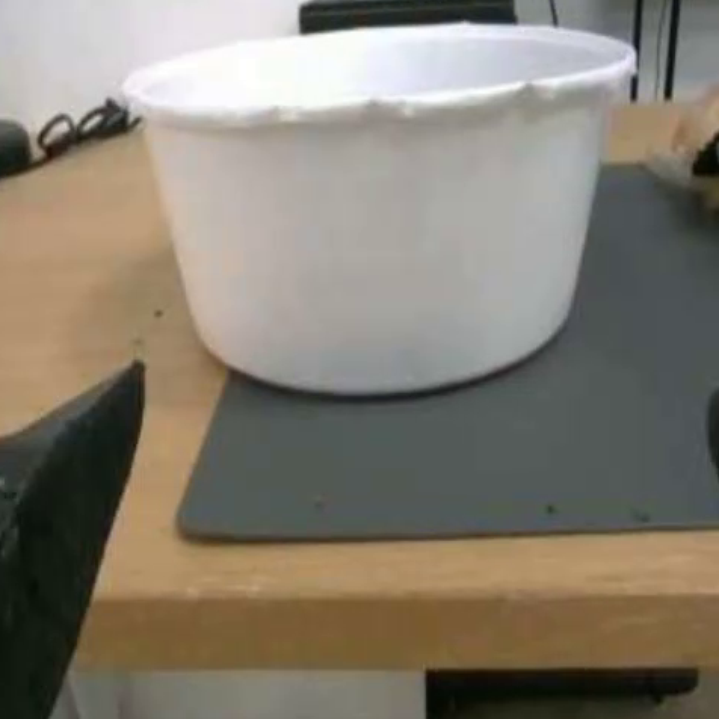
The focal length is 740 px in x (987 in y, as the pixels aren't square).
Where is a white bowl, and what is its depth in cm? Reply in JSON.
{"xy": [384, 197], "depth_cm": 25.8}
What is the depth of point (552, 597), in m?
0.218
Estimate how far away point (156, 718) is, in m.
1.189
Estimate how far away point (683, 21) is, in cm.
280.0
